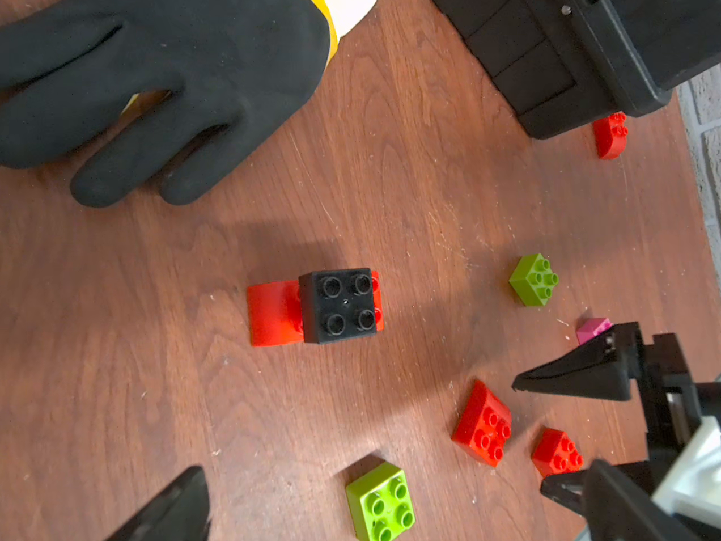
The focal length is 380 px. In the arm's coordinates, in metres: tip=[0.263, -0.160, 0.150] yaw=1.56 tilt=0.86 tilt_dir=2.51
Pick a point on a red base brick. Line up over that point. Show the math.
Red base brick: pixel (274, 314)
Where the gripper would land: (257, 402)
Offset right in the picture ≈ 0.002 m
Offset up in the picture ≈ 0.044 m
Picture right, in the arm's axes = (cos(yaw), sin(yaw)) = (cos(1.56), sin(1.56)) = (0.011, 1.000)
Picture up, in the arm's axes = (-sin(yaw), cos(yaw)) = (-1.000, 0.011)
Move = offset right * picture right + offset up * picture up = 0.002 * (0.011, 1.000) + 0.044 * (-1.000, 0.011) = (-0.044, 0.002) m
New position = tip + move = (0.263, -0.160) + (-0.044, 0.002) = (0.219, -0.158) m
Distance to move = sqrt((-0.044)^2 + 0.002^2) = 0.044 m
Lined up to begin with (within 0.02 m)? 0.044 >= 0.02, so no
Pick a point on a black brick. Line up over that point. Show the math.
Black brick: pixel (338, 304)
Where the gripper would land: (257, 402)
Offset right in the picture ≈ 0.020 m
Offset up in the picture ≈ 0.047 m
Picture right, in the arm's axes = (cos(yaw), sin(yaw)) = (cos(1.56), sin(1.56)) = (0.011, 1.000)
Picture up, in the arm's axes = (-sin(yaw), cos(yaw)) = (-1.000, 0.011)
Move = offset right * picture right + offset up * picture up = 0.020 * (0.011, 1.000) + 0.047 * (-1.000, 0.011) = (-0.047, 0.021) m
New position = tip + move = (0.263, -0.160) + (-0.047, 0.021) = (0.216, -0.139) m
Distance to move = sqrt((-0.047)^2 + 0.021^2) = 0.051 m
Lined up to begin with (within 0.02 m)? 0.051 >= 0.02, so no
